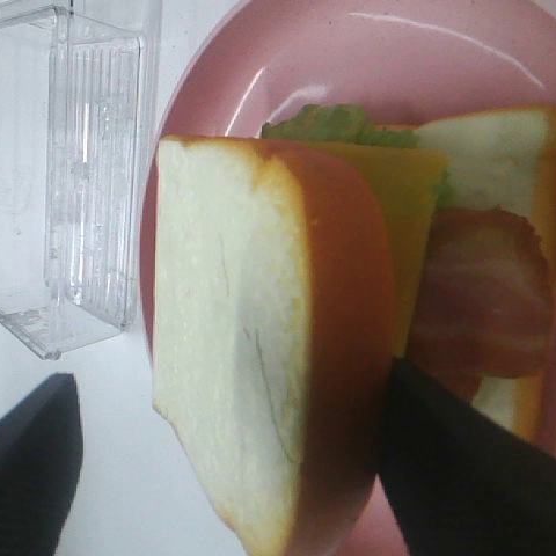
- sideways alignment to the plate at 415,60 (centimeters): 6.7 to the right
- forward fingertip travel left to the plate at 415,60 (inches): 3.9
